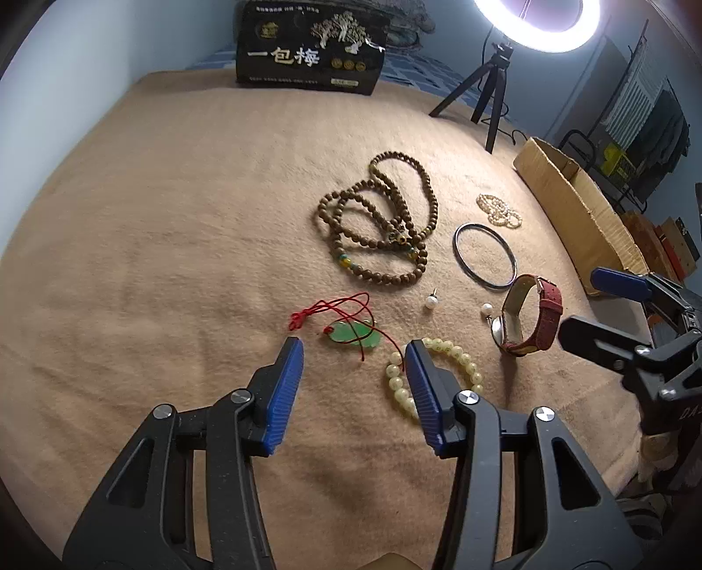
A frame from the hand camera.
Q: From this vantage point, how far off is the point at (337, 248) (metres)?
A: Approx. 0.18 metres
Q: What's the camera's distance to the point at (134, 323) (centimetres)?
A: Approx. 12 centimetres
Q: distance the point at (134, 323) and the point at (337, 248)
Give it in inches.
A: Approx. 6 inches
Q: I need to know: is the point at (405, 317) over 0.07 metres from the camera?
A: Yes
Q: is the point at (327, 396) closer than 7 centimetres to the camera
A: No
